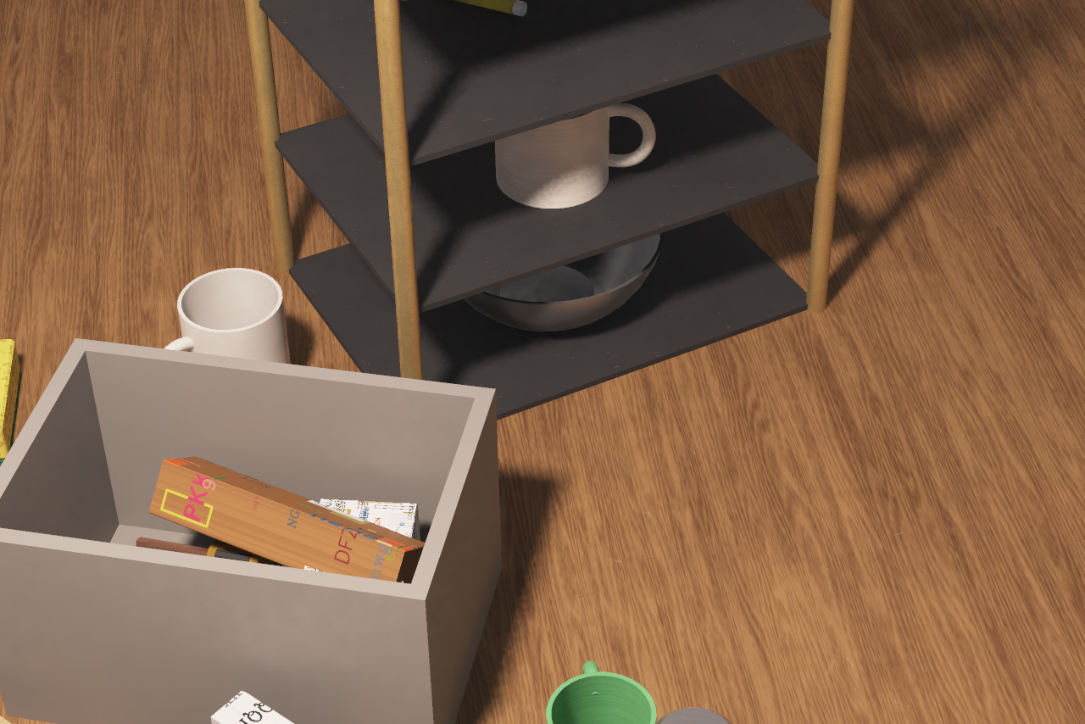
estimated 3D distance, the spot at pixel 461,524 to the box @ 280,523: 0.14 metres
the box @ 280,523 distance from viewpoint: 1.42 metres
depth to the spot at pixel 56,353: 1.73 metres
the spot at pixel 469,592 distance from the spot at pixel 56,353: 0.50 metres
estimated depth of the spot at pixel 50,532: 1.44 metres
closest between the spot at pixel 523,274 and the spot at pixel 598,710: the spot at pixel 598,710
